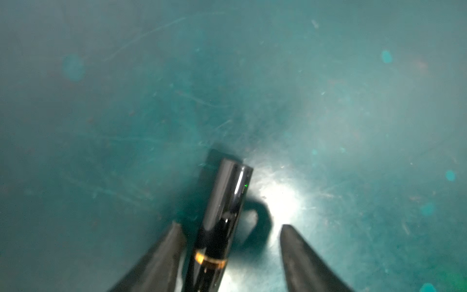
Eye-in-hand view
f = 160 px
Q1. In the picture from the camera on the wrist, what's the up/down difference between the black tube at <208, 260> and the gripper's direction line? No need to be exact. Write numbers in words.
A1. Down by four millimetres

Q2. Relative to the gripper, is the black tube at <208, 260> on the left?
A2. Yes

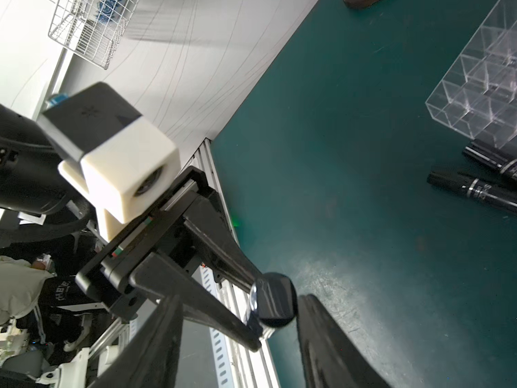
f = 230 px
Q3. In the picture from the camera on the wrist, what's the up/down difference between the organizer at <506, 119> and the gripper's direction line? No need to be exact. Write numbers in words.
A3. Up by twenty-nine millimetres

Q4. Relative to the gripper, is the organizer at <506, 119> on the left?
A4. No

